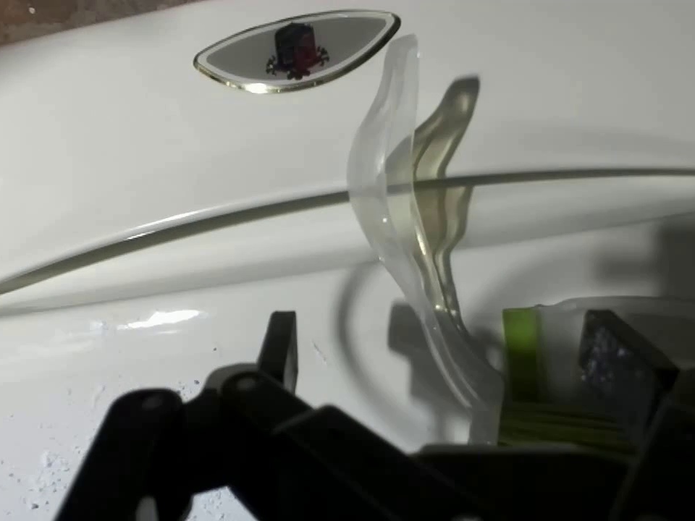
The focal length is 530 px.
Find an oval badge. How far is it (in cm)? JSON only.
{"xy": [298, 51], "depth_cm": 24.0}
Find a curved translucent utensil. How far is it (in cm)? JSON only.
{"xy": [385, 136], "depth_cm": 22.5}
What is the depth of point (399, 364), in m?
0.220
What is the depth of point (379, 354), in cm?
22.0
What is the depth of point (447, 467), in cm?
8.7
